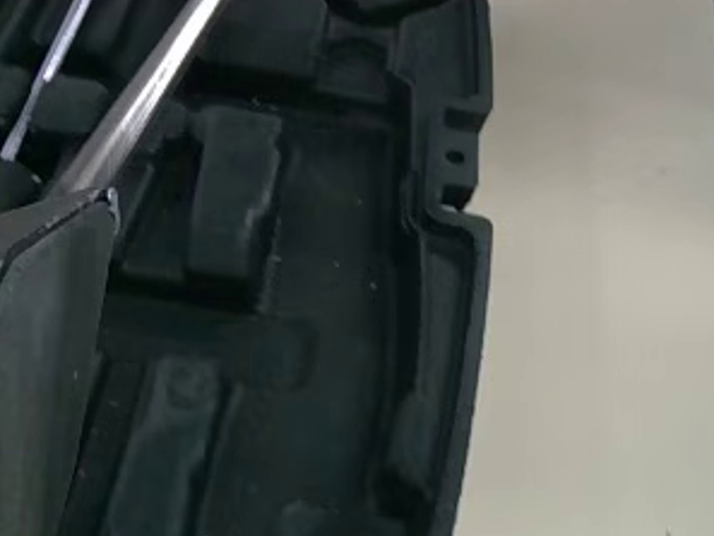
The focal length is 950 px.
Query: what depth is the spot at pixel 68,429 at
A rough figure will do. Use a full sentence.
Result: From the viewpoint of this photo, the spot at pixel 68,429 is 9 centimetres away.
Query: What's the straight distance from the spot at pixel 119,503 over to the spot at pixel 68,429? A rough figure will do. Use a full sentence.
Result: The real-world distance between the spot at pixel 119,503 and the spot at pixel 68,429 is approximately 10 centimetres.
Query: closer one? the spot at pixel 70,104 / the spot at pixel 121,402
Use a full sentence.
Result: Of the spot at pixel 70,104 and the spot at pixel 121,402, the one in front from the camera's view is the spot at pixel 121,402.
